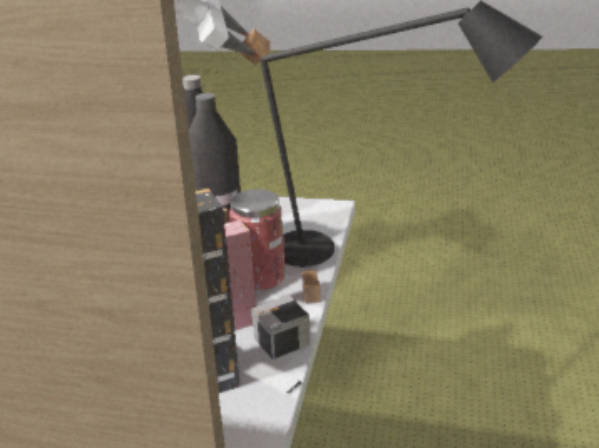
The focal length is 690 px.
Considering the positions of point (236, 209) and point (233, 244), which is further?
point (236, 209)

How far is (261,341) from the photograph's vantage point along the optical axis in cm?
101.6

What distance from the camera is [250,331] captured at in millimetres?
1058

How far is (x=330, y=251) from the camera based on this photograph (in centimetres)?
123.1

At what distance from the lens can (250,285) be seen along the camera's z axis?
1036 mm

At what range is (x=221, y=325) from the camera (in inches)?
35.03

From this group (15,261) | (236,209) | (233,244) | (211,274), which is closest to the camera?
(15,261)

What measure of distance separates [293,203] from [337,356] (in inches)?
43.70

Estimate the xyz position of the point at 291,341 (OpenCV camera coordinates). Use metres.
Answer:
(-0.011, 0.170, 1.004)

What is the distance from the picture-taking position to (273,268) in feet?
3.736

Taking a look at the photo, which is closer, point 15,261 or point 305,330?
point 15,261

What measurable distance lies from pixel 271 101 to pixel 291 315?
364mm

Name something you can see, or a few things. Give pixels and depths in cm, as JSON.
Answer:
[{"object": "jar", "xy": [265, 234], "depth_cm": 110.2}, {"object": "box", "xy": [281, 326], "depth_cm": 98.2}]

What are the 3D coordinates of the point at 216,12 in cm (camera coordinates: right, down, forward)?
(-17.7, -45.3, 147.5)

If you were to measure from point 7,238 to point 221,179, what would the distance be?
2.155ft

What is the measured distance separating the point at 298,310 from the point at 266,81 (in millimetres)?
380

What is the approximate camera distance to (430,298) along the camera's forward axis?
2489 millimetres

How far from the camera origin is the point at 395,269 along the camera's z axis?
104.57 inches
